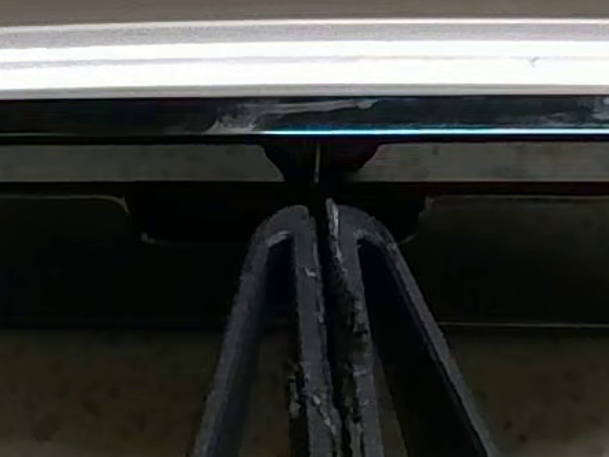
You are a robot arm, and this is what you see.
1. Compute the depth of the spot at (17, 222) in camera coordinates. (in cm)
Roughly 13.9 centimeters.
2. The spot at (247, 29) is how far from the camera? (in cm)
That's 12.9 centimeters.
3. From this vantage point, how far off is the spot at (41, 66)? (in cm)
Around 12.7 centimeters.
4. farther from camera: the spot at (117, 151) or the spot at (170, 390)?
My answer is the spot at (170, 390).
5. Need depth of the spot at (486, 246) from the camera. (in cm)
That's 14.5 centimeters.
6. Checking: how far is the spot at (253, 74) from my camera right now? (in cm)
Around 12.7 centimeters.
